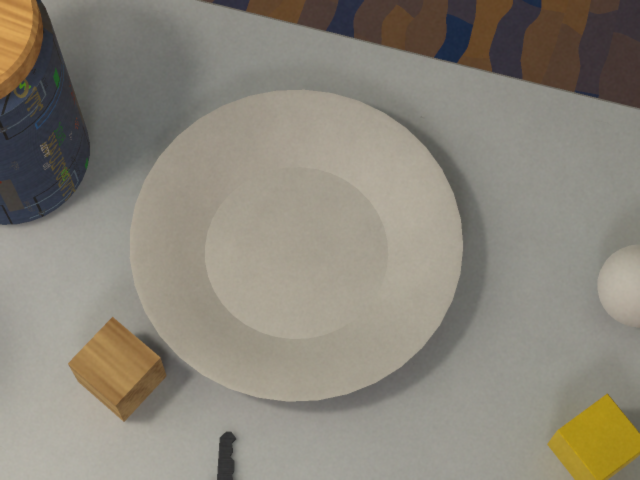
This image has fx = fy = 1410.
Let me check the distance from the block near (118, 369) to the plate near (296, 245).
~11.2 centimetres
Next, the distance between the surface at (461, 351) and the surface at (57, 449).
~19.9 centimetres
Is the block near (118, 369) at less than 50 centimetres from the camera? Yes or no?
no
Compute the depth of the plate near (296, 245) in camera coordinates.
~69.8 centimetres
From the camera, how far is the surface at (229, 189)?
~70.7 centimetres
Depth estimate for the surface at (57, 449), please.
~66.4 centimetres
Report the depth value at the surface at (523, 171).
~71.8 centimetres
